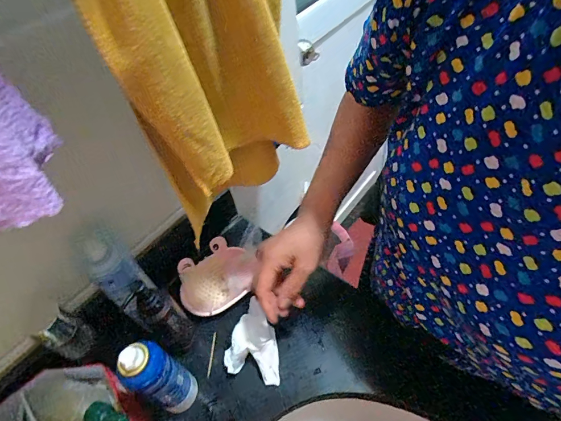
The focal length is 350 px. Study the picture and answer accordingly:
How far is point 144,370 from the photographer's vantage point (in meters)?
0.358

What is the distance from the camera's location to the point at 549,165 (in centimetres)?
19.8

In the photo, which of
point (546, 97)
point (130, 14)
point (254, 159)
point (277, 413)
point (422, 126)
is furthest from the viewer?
point (277, 413)

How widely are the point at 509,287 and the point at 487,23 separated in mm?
174

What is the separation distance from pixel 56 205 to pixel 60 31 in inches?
10.13

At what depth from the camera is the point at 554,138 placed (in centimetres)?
19.1

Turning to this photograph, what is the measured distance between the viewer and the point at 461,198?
9.98 inches

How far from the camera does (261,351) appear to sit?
0.472 meters

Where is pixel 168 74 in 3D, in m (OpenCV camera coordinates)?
(-0.079, -0.095, 0.245)

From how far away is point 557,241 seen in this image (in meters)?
0.211

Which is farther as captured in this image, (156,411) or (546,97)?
(156,411)

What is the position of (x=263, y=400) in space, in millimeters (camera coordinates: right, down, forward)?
(-22, 251, 461)

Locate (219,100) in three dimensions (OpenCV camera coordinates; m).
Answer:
(-0.055, -0.099, 0.316)

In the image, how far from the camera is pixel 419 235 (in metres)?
0.294

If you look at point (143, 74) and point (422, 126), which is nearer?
point (143, 74)

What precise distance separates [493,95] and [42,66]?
1.496 feet

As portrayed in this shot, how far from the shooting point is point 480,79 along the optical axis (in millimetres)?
220

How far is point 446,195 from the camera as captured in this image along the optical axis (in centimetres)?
26.2

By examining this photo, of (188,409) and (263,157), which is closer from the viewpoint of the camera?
(263,157)

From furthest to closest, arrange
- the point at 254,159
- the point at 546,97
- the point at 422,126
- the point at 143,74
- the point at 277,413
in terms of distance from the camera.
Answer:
the point at 277,413, the point at 254,159, the point at 422,126, the point at 143,74, the point at 546,97

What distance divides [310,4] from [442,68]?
636 millimetres

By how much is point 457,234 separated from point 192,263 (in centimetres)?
41.3

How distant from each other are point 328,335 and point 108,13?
17.99 inches
